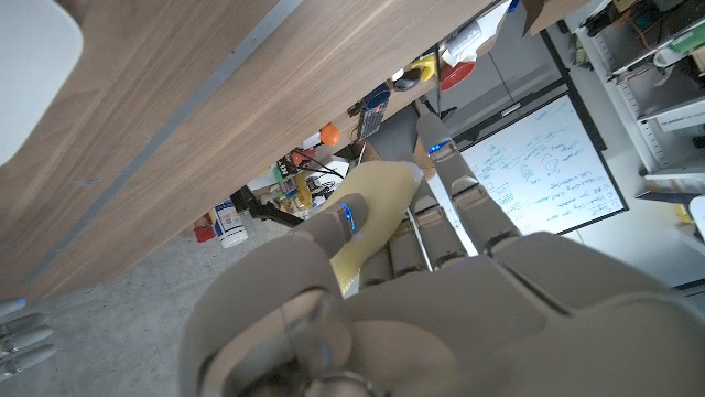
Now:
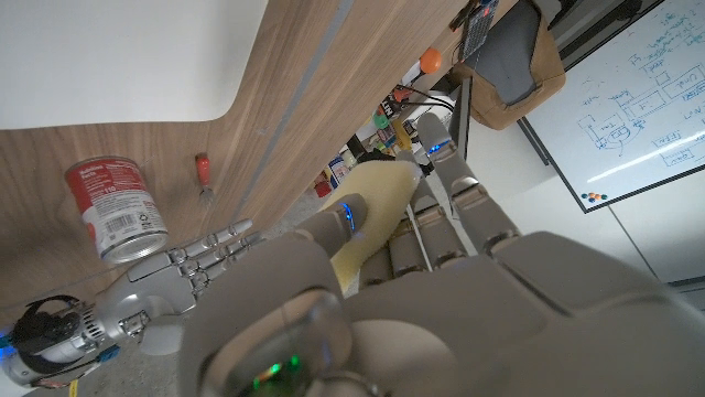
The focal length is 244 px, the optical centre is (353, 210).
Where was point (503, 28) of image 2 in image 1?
[395, 121]
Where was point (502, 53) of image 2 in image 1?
[394, 140]
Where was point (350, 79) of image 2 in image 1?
[223, 147]
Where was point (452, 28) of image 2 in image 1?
[349, 114]
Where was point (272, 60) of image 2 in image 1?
[97, 118]
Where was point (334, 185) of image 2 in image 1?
[218, 231]
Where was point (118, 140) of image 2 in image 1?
out of view
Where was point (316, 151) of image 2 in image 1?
[184, 203]
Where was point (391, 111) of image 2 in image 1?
[287, 172]
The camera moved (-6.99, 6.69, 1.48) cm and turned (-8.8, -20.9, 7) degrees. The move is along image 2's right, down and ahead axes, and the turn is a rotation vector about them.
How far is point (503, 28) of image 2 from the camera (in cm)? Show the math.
In image 1: (395, 121)
Lens distortion: small, but non-square pixels can throw off triangulation
Depth ≈ 136.7 cm
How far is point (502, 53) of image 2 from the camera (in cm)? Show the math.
In image 1: (394, 140)
Lens distortion: small, but non-square pixels can throw off triangulation
Depth ≈ 141.6 cm
